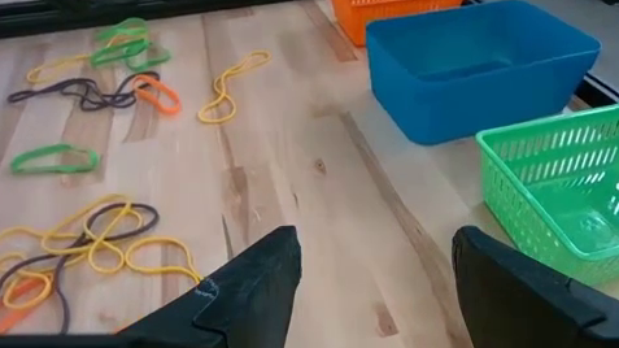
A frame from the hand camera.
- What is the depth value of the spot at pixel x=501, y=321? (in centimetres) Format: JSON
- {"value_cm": 7.9}
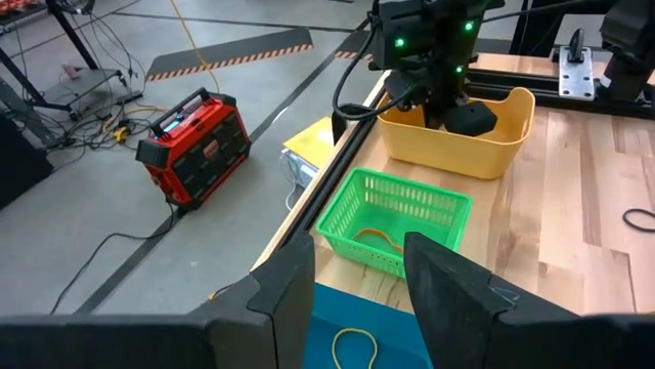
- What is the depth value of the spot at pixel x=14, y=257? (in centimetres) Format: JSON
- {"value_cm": 160.4}
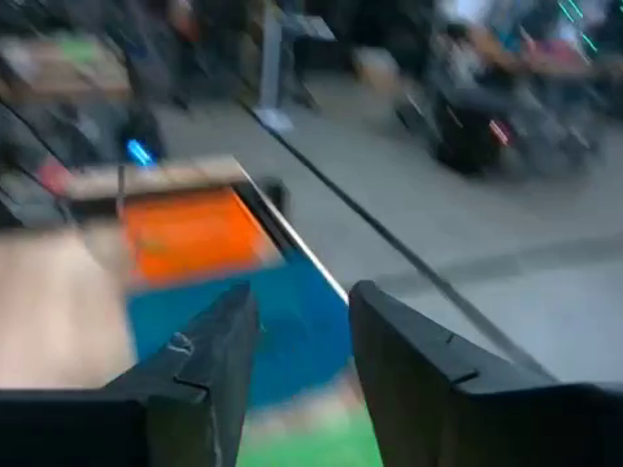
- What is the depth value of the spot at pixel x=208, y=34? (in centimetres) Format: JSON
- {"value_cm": 379.3}
